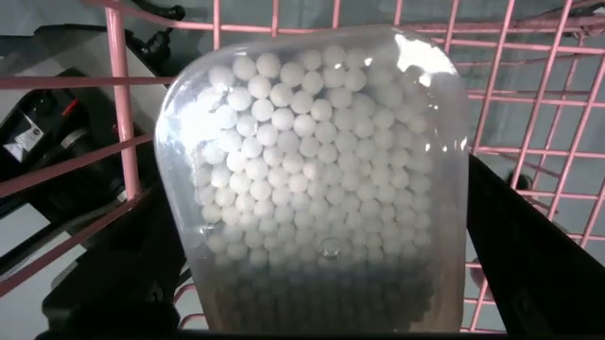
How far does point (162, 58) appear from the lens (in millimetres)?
593

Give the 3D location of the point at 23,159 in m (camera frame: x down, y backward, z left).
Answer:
(-0.024, -0.650, 0.579)

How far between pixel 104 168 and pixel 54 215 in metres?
0.151

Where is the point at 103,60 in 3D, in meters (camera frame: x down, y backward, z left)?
(-0.192, -0.542, 0.343)

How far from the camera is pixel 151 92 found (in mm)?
545

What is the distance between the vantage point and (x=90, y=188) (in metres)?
0.636

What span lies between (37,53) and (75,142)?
16.6 centimetres

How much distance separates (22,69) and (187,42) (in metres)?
0.332

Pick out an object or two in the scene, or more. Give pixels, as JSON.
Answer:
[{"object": "clear tub", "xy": [321, 189]}]

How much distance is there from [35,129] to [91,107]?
0.159 m

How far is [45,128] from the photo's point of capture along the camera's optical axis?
62.5 centimetres

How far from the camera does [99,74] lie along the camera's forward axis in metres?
0.550

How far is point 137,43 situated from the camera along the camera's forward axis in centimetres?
56.7

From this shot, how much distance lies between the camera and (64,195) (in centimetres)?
63.4

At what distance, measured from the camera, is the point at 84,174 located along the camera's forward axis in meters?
0.630
